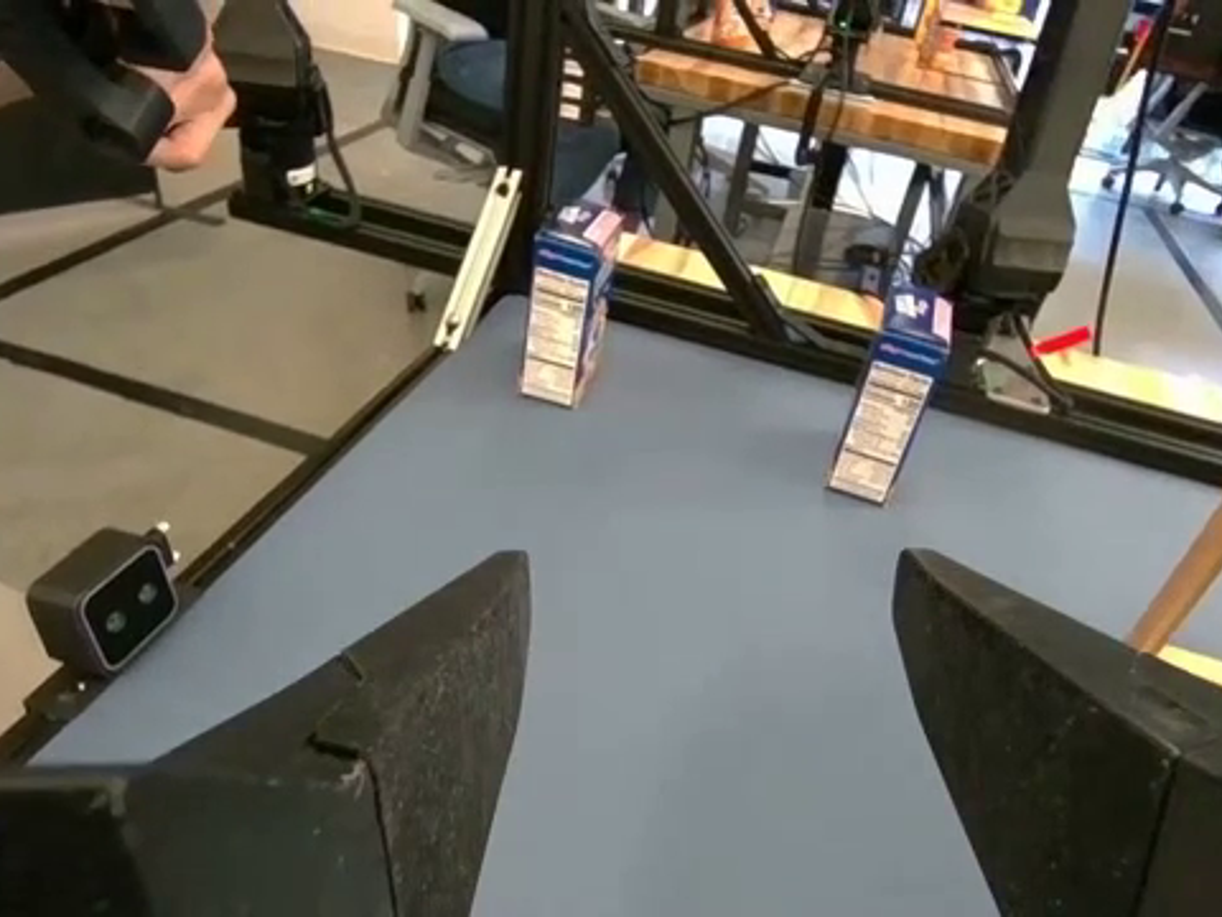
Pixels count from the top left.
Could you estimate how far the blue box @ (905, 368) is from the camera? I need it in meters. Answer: 0.481 m
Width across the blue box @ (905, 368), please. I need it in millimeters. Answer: 40 mm
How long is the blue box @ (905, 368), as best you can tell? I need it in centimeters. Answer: 13.7 cm
